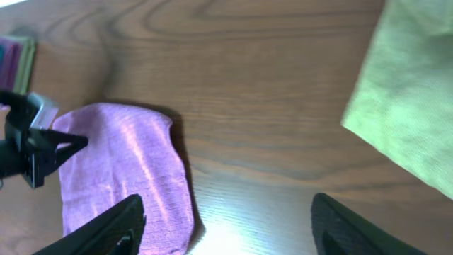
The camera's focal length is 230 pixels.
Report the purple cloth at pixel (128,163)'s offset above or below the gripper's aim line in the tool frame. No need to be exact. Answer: 14 centimeters down
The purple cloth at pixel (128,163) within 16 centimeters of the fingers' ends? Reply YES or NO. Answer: NO
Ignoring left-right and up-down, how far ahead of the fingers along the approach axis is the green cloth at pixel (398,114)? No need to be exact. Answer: 13 centimeters
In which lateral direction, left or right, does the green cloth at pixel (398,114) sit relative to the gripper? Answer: right
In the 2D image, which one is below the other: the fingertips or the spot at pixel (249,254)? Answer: the spot at pixel (249,254)
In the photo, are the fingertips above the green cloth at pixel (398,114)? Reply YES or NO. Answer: NO
